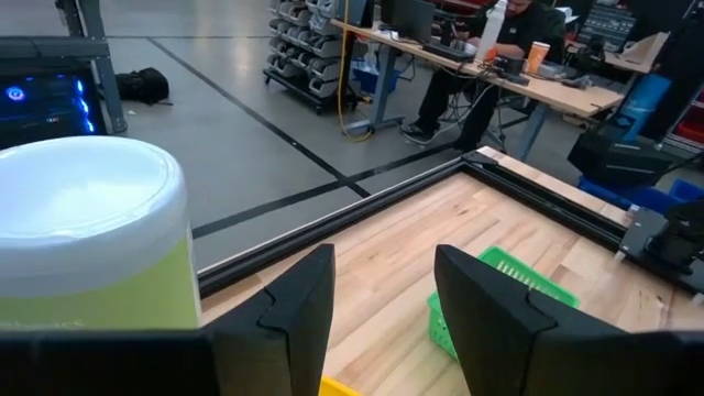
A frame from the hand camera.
For the fingers to line up with the green basket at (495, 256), the hand should shift 16.8 cm to the right.
The along-axis distance from the fingertips to the green basket works out to 30.5 cm.
